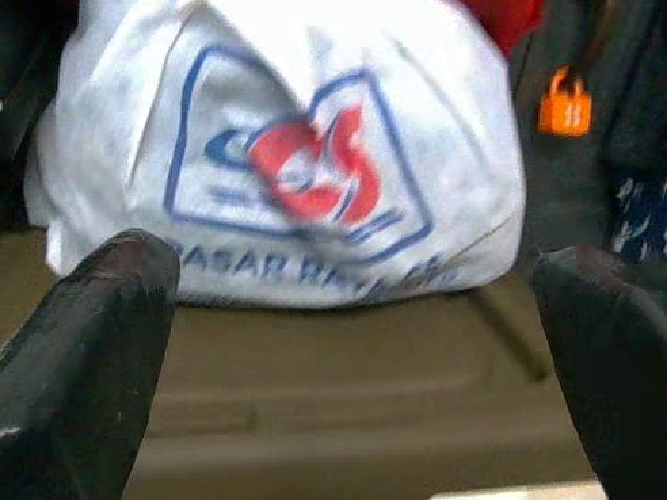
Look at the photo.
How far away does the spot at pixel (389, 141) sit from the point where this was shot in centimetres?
29.9cm

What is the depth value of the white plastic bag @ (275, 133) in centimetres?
28.4cm

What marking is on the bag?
It has a red and blue logo inside a blue outline, with blue lettering below.

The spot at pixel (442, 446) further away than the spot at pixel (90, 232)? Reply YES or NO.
NO

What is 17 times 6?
17 times 6 is 102.

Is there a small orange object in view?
Yes, there is a small orange object at the upper right.

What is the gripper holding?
Nothing.

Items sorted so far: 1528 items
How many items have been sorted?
So far, 1528 items have been sorted.

